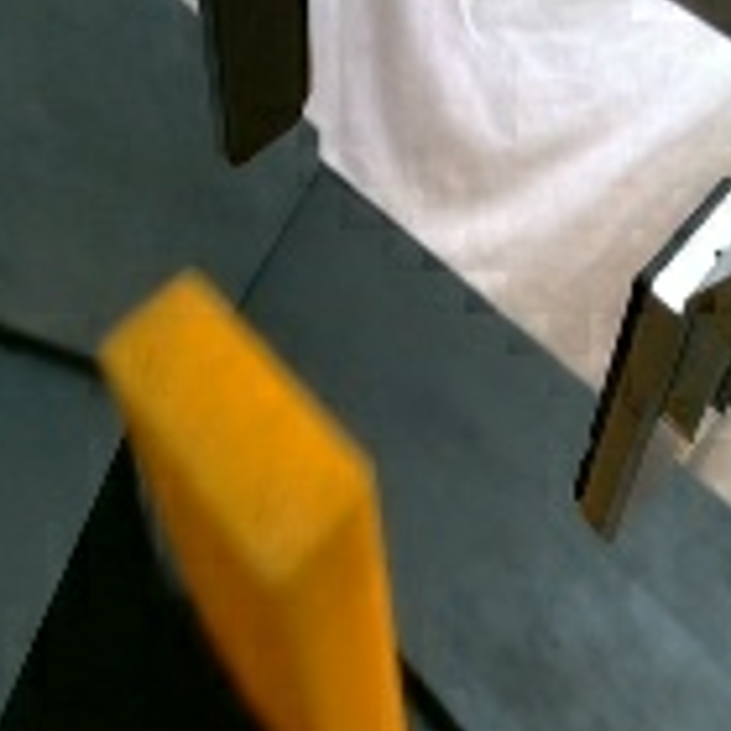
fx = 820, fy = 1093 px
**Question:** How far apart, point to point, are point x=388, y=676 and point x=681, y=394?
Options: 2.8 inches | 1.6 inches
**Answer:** 2.8 inches

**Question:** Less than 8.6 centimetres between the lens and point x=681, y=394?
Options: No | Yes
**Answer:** No

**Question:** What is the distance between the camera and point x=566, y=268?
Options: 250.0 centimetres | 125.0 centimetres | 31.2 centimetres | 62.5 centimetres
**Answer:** 62.5 centimetres

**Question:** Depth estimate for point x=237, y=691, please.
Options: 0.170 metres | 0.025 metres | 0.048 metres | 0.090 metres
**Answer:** 0.170 metres

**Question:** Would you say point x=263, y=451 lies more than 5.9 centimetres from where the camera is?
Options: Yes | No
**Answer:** Yes

